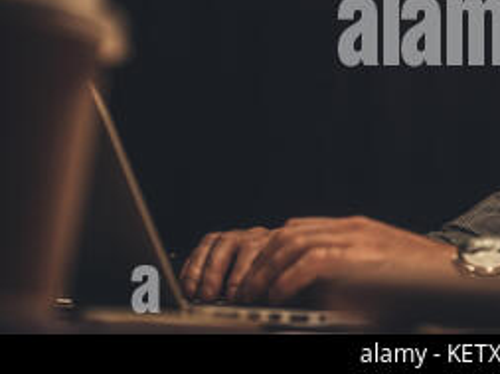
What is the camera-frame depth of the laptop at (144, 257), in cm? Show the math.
Edges: (89, 88), (355, 327)
Real size across the line of sight ≈ 23.6 cm
Size in the image = √((355 − 89)² + (327 − 88)²) = 358 px
Focal length ≈ 1970 px
Distance from the camera = focal length × real size / size in the image = 1970 × 23.6 / 358 = 129.9 cm
